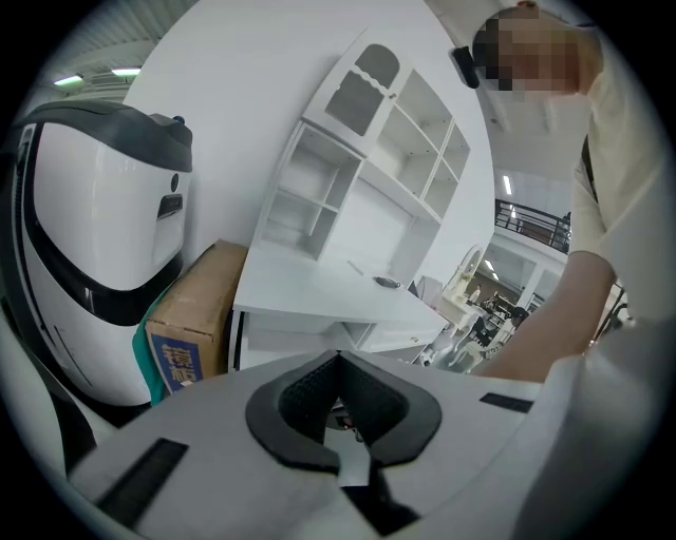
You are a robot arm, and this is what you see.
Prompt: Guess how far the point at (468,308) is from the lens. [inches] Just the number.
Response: 69.2

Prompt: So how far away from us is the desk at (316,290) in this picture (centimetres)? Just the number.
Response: 47.6

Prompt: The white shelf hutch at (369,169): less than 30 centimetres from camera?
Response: no

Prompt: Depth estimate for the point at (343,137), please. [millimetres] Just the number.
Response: 502

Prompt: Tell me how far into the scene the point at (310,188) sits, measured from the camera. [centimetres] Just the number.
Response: 77.8

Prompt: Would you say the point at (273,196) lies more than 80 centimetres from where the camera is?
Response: no

